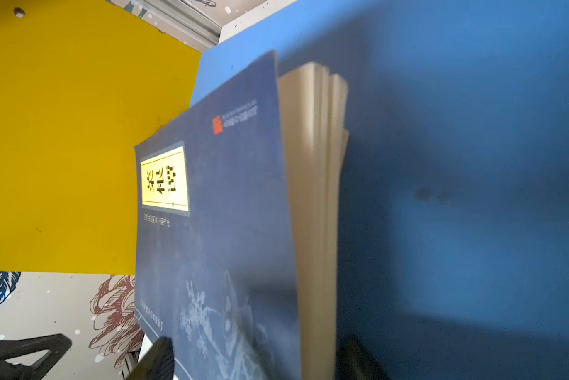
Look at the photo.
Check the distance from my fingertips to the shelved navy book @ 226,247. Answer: Roughly 3.4 centimetres.
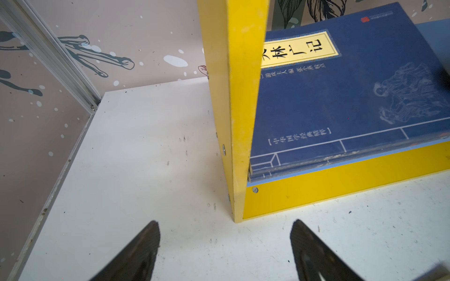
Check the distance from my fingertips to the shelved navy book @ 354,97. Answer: Roughly 14.0 centimetres.
